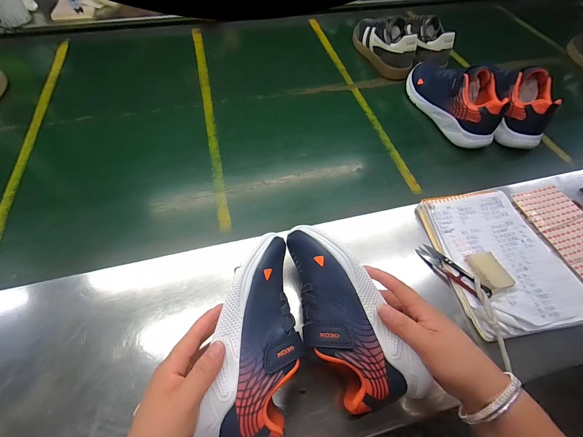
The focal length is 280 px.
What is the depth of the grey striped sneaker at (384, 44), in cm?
72.2
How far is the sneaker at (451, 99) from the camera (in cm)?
59.3
